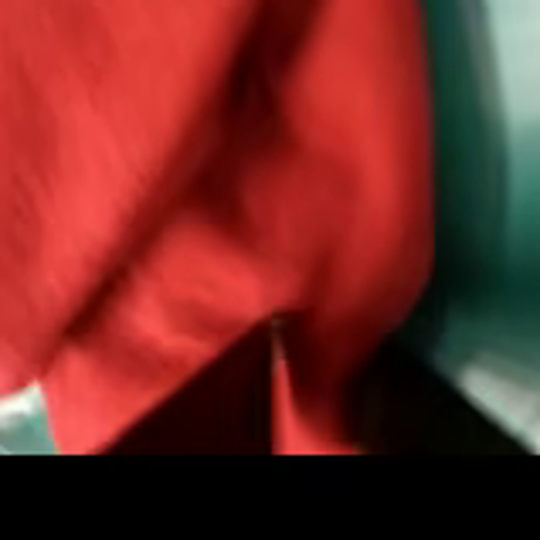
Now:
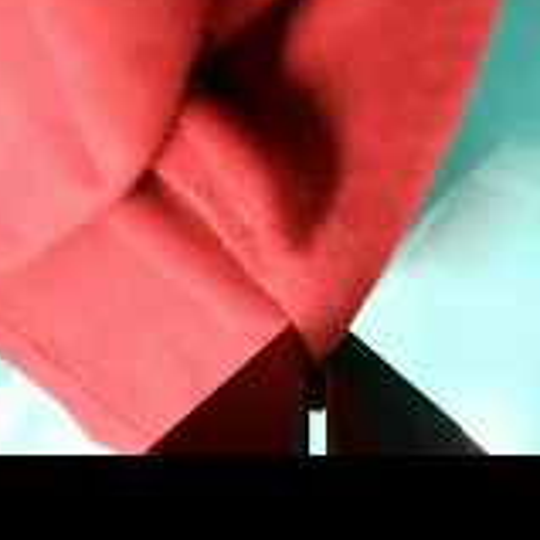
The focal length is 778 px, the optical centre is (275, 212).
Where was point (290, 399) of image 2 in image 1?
on the gripper
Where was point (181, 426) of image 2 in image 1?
on the gripper
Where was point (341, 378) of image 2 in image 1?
on the gripper
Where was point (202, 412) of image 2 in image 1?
on the gripper
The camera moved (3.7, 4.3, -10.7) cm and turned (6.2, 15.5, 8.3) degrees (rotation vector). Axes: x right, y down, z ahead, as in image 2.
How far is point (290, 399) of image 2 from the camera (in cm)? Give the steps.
In image 1: it moves with the camera, so can't triangulate
Depth by eye ≈ 12.7 cm
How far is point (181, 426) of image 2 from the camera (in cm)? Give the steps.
In image 1: it moves with the camera, so can't triangulate
Depth by eye ≈ 11.6 cm
